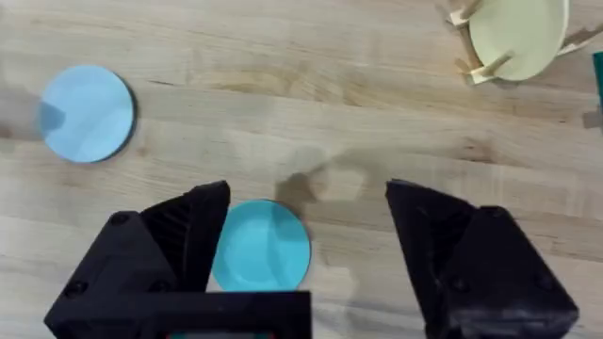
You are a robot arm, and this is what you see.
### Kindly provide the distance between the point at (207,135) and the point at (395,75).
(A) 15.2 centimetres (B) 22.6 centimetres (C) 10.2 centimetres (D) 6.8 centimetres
B

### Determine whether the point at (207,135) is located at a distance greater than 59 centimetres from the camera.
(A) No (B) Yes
A

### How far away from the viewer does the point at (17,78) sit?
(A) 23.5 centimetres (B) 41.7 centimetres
B

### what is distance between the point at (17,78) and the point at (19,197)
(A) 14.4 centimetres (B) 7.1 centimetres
A

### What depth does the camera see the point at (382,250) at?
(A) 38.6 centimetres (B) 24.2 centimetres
A

